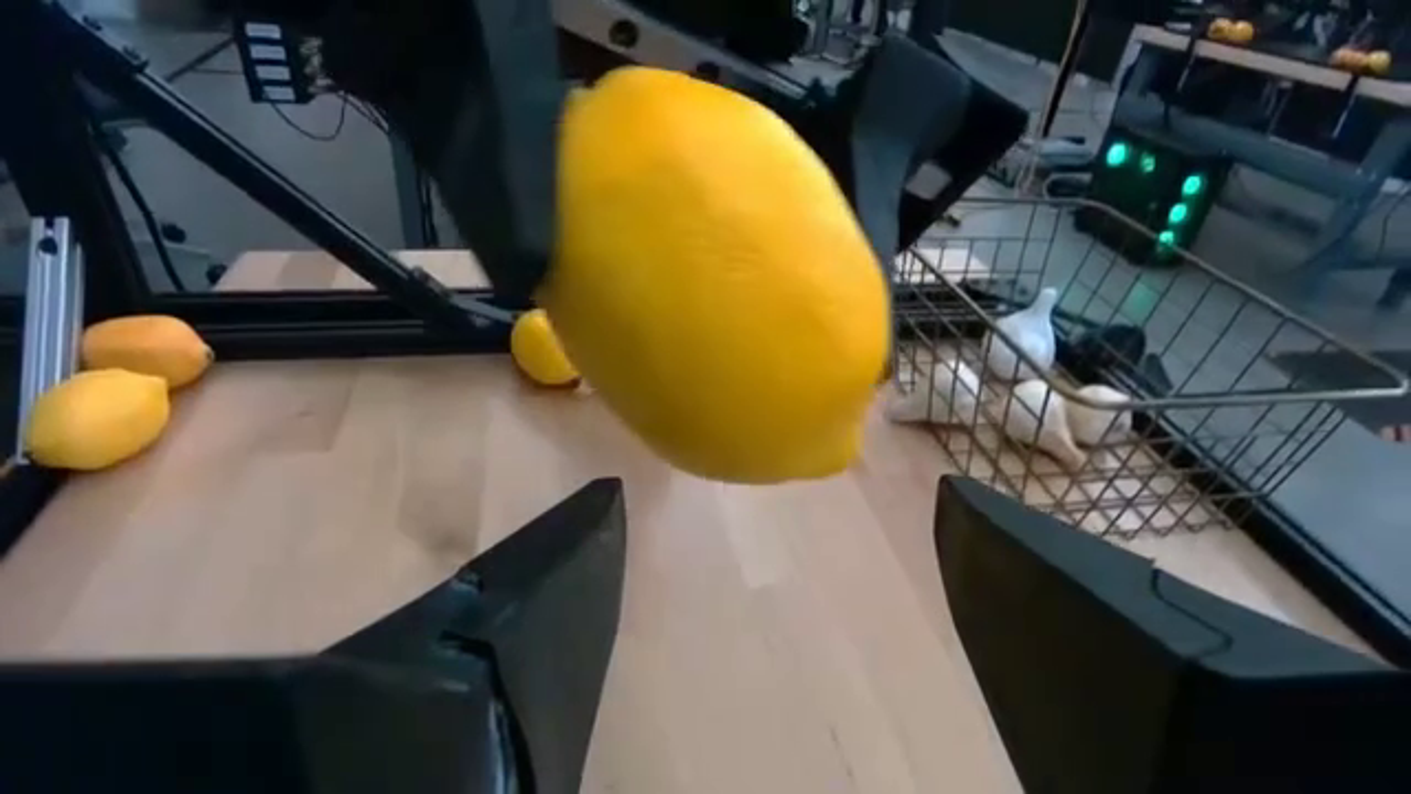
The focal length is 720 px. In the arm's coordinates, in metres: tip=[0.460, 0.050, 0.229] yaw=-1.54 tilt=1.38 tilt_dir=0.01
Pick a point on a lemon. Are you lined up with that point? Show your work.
Lemon: at (717, 279)
Going straight down, the gripper lands at: (774, 518)
Error right in the picture ≈ -0.012 m
Error up in the picture ≈ -0.002 m
Picture right, in the arm's axes = (cos(yaw), sin(yaw)) = (cos(-1.54), sin(-1.54)) = (0.031, -1.000)
Picture up, in the arm's axes = (-sin(yaw), cos(yaw)) = (1.000, 0.031)
Move = error right × picture right + error up × picture up = -0.012 × (0.031, -1.000) + (-0.002) × (1.000, 0.031) = (-0.002, 0.012) m
New position = tip + move = (0.460, 0.050) + (-0.002, 0.012) = (0.458, 0.062) m
Length of the move = √((-0.002)² + 0.012²) = 0.012 m
Lined up (within 0.02 m)? 0.012 < 0.02, so yes
